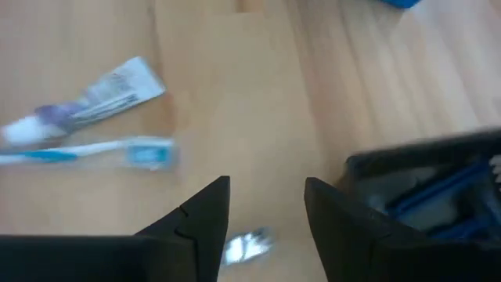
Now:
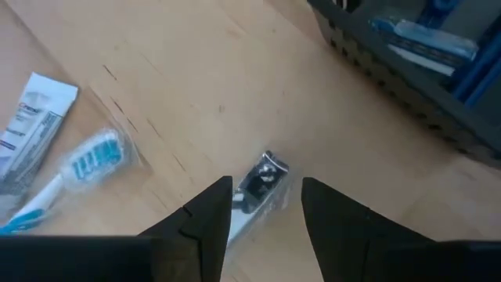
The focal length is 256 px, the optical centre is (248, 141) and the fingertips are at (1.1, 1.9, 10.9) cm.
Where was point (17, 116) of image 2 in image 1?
[109, 81]
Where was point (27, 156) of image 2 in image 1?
[98, 113]
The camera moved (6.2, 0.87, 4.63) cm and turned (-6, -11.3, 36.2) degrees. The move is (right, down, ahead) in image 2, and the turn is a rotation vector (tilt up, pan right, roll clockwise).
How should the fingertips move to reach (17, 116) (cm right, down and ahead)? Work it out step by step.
Same point in image 1: (109, 81)
Lens distortion: small
Corrected for the turn = (109, 81) rotated by (6, 11.3, -36.2) degrees = (149, 133)
Shift in x = 149 - 17 = 132 px
Pixels from centre = 149 - 248 = -99 px
Depth = (focal length * move right - pixels from centre * move ahead) / shift = (256 * 6.2 - (-99) * 4.63) / 132 = (1587.2 - (-458.37)) / 132 = 2045.57 / 132 = 15.5 cm
Right of the camera: about -14.2 cm
Down from the camera: about -1.6 cm
Offset = (right, down, depth) - fingertips = (-14.2, -1.6, 15.5) - (1.1, 1.9, 10.9) = (-15.3, -3.5, 4.6) cm
Would the fingertips close on that exact spot? no
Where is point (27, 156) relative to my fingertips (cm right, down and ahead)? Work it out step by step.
Same point in image 1: (98, 113)
Lens distortion: small
Corrected for the turn = (98, 113) rotated by (6, 11.3, -36.2) degrees = (160, 163)
Shift in x = 160 - 27 = 133 px
Pixels from centre = 160 - 248 = -88 px
Depth = (focal length * move right - pixels from centre * move ahead) / shift = (256 * 6.2 - (-88) * 4.63) / 133 = (1587.2 - (-407.44)) / 133 = 1994.64 / 133 = 15.0 cm
Right of the camera: about -13.1 cm
Down from the camera: about 0.9 cm
Offset = (right, down, depth) - fingertips = (-13.1, 0.9, 15.0) - (1.1, 1.9, 10.9) = (-14.2, -1.0, 4.1) cm
Would the fingertips close on that exact spot? no
